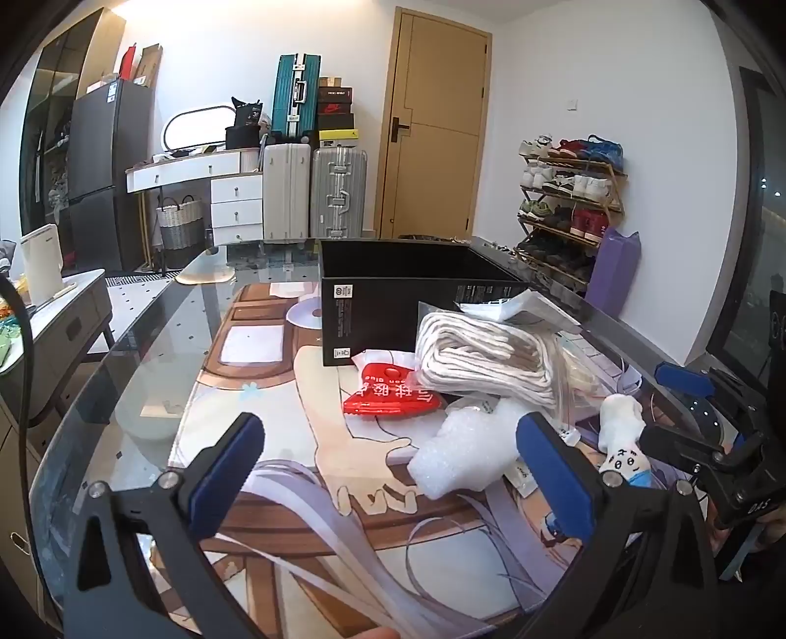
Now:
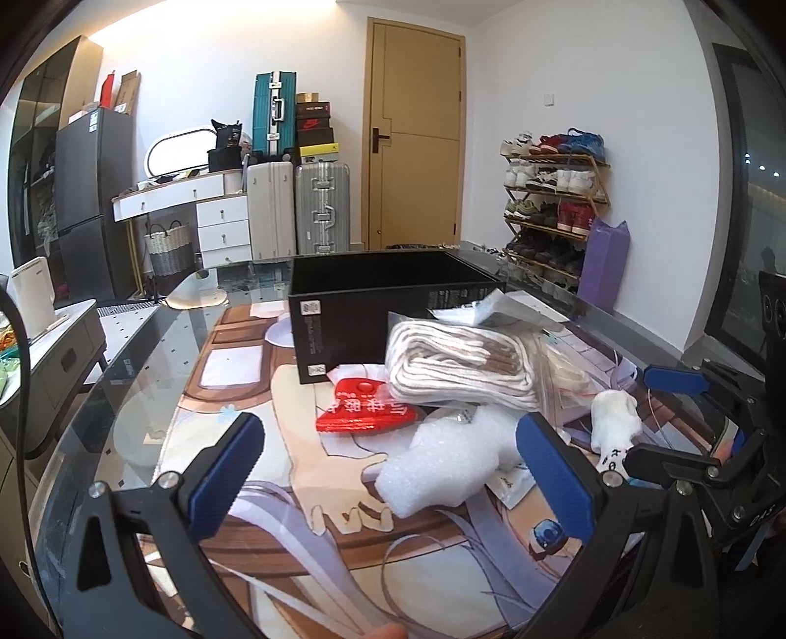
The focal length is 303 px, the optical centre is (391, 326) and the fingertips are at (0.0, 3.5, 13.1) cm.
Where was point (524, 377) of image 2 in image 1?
[544, 375]
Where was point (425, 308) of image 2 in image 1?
[453, 301]
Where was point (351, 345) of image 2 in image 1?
[377, 331]
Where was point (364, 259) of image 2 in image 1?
[390, 248]
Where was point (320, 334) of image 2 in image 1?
[349, 317]
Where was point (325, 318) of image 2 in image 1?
[355, 302]
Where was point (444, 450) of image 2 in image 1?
[474, 437]
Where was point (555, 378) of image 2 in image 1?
[570, 378]
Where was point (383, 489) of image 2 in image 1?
[417, 471]
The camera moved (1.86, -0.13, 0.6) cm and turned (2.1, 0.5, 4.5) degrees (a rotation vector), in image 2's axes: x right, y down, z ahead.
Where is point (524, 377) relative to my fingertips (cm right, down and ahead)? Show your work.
Match in image 1: (544, 375)
Lens distortion: too large to triangulate
Depth ~ 17.4 cm
Right of the camera ~ 8.3 cm
Down from the camera ~ 3.2 cm
Offset = (right, down, depth) - fingertips = (8.3, 3.2, 17.4) - (0.0, 3.5, 13.1) = (8.3, -0.3, 4.3) cm
Between the fingers? no
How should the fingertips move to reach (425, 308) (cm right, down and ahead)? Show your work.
Match in image 1: (453, 301)
Lens distortion: small
Without the rotation = (453, 301) rotated by (-2.1, -0.5, -4.5) degrees = (448, 308)
Shift in x = 448 - 425 = 23 px
Pixels from centre = 448 - 391 = 57 px
Depth = (focal length * move right - pixels from centre * move ahead) / shift = (303 * 1.86 - 57 * 0.6) / 23 = (563.58 - 34.2) / 23 = 529.38 / 23 = 23.0 cm
Right of the camera = (x - centre x) * depth / focal length = (425 - 391) * 23.0 / 303 = 2.6 cm
Down from the camera = (y - centre y) * depth / focal length = (308 - 326) * 23.0 / 303 = -1.4 cm
Offset = (right, down, depth) - fingertips = (2.6, -1.4, 23.0) - (0.0, 3.5, 13.1) = (2.6, -4.9, 9.9) cm
Between the fingers? no
